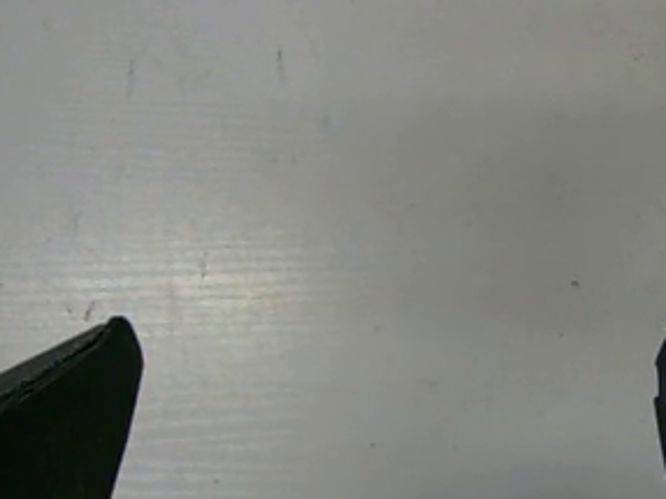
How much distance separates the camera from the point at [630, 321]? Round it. Estimated at 39 centimeters.
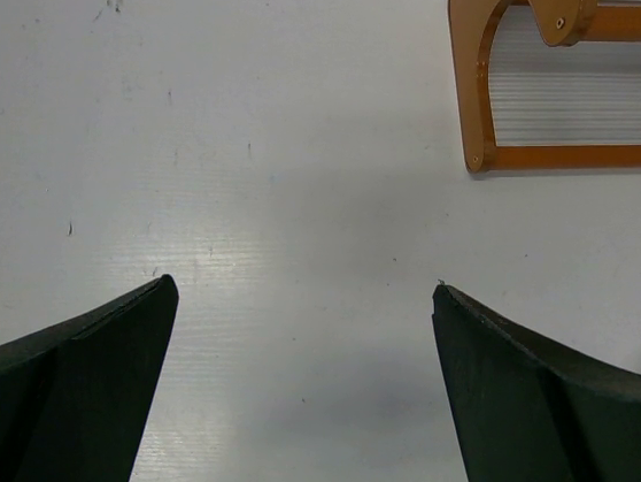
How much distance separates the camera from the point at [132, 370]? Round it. Estimated at 12 centimeters.
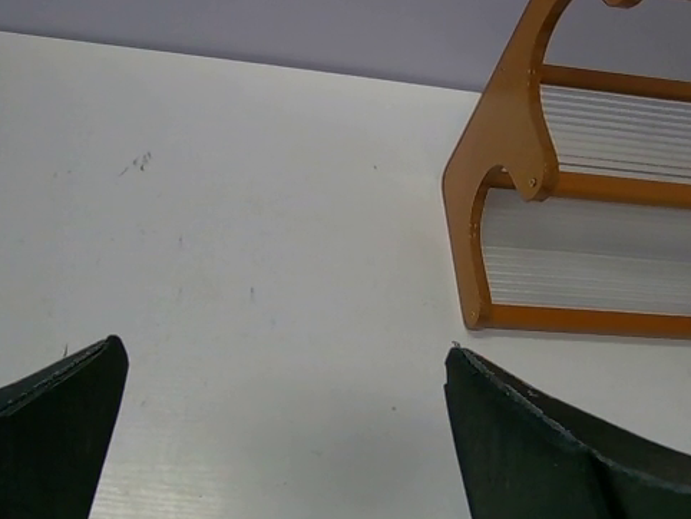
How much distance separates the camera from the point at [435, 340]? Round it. Estimated at 52 centimeters.
